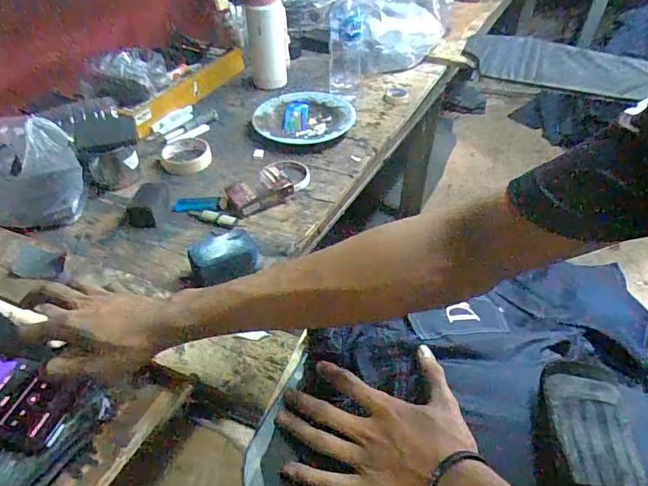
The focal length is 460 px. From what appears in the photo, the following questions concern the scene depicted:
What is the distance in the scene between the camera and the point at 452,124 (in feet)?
8.178

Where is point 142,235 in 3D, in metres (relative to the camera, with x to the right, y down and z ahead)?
(-0.270, -0.011, 0.689)

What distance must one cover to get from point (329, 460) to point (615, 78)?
1036mm

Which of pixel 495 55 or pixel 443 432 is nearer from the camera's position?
pixel 443 432

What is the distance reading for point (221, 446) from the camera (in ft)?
2.660

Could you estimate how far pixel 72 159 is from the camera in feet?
2.132

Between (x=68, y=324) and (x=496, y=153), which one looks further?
(x=496, y=153)

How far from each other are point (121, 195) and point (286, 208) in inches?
10.42

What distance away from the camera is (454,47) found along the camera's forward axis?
1167mm

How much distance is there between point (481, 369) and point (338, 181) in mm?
418

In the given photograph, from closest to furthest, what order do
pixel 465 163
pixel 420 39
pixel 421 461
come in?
pixel 421 461, pixel 420 39, pixel 465 163

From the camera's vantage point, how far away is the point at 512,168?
2417 millimetres

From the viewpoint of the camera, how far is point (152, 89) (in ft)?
2.929

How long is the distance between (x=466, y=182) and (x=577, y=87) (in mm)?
1261

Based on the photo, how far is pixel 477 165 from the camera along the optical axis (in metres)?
2.401

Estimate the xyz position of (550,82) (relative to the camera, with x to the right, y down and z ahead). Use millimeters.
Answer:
(511, -362, 1036)

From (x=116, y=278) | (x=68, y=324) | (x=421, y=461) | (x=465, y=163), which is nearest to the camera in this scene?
(x=421, y=461)

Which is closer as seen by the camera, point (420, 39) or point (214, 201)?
point (214, 201)

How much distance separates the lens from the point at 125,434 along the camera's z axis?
1.476 ft

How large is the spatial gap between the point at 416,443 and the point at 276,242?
357 millimetres

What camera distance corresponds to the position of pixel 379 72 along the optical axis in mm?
1068

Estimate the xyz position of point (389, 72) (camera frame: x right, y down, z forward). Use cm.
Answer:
(15.5, -40.0, 108.6)

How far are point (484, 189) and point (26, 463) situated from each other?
2.201m
